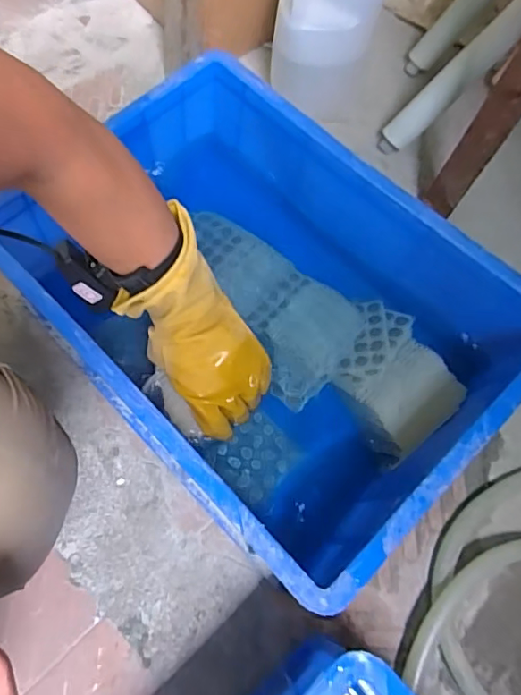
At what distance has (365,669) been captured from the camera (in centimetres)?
37.7

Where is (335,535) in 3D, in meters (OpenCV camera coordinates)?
(0.065, 0.170, 0.505)

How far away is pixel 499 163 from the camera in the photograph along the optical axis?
0.823 meters

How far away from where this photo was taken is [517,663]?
0.562 metres

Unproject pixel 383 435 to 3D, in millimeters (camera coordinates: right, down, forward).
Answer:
(119, 86, 559)

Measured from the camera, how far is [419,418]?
56.7 cm

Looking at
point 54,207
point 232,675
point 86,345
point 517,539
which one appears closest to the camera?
point 54,207

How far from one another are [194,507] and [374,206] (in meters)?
0.369

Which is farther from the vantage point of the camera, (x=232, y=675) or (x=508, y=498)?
(x=508, y=498)

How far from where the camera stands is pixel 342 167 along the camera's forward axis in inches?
22.33

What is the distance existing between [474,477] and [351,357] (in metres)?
0.189

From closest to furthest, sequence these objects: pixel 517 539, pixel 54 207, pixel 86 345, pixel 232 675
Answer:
pixel 54 207 → pixel 86 345 → pixel 232 675 → pixel 517 539

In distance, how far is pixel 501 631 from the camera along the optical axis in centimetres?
57.3

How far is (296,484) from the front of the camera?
548 millimetres

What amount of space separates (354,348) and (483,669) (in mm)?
330

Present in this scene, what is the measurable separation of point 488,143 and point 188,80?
341 mm

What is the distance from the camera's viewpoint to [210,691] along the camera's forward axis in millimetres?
523

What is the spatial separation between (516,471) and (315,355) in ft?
0.823

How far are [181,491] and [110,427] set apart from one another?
10.8 centimetres

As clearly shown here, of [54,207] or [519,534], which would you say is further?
[519,534]

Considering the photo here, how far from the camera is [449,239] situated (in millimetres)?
537

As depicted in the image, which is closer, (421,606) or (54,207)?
(54,207)

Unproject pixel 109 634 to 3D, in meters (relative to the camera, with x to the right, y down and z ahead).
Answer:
(-0.153, 0.286, 0.525)
